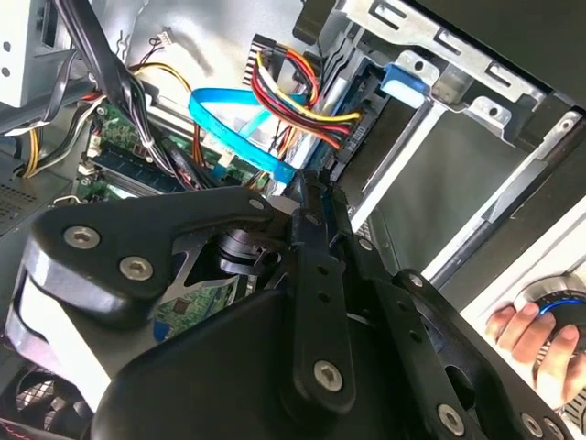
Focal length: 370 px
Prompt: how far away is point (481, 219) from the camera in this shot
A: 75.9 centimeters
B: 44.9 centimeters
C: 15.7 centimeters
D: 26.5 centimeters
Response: C

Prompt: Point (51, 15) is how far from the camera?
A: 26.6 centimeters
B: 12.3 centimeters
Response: A

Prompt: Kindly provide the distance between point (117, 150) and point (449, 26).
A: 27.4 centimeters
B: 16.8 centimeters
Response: A

